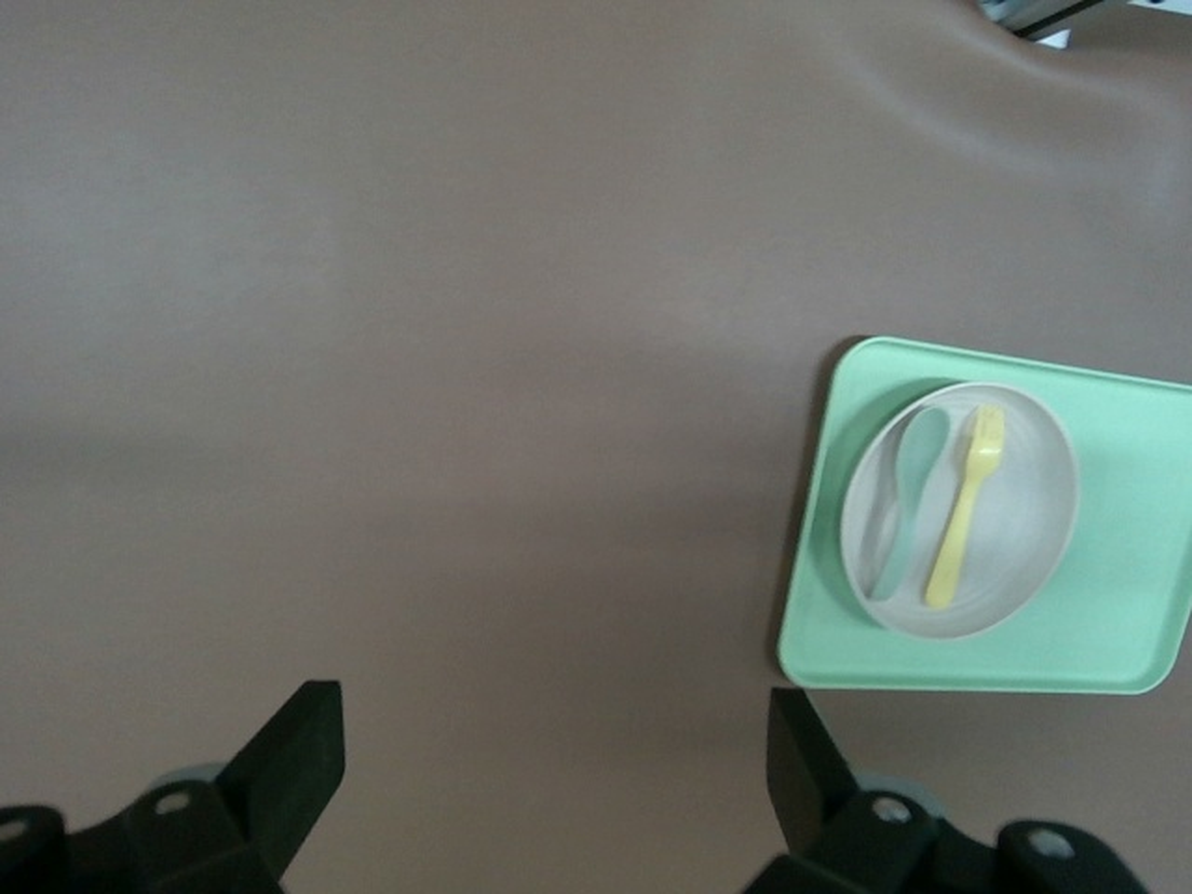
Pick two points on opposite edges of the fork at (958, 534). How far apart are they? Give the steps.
True size ≈ 15.6 cm
Edges: (938, 608), (995, 407)
Apparent size = √((995 - 938)² + (608 - 407)²) = 209 px
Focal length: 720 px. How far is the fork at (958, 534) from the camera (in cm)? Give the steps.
Depth = focal length · true size / apparent size = 720 · 15.6 / 209 = 53.7 cm
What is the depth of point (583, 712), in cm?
51.9
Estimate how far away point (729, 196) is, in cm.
47.2
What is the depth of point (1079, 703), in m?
0.613
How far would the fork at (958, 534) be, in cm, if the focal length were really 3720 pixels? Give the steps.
Depth = focal length · true size / apparent size = 3720 · 15.6 / 209 = 277.7 cm
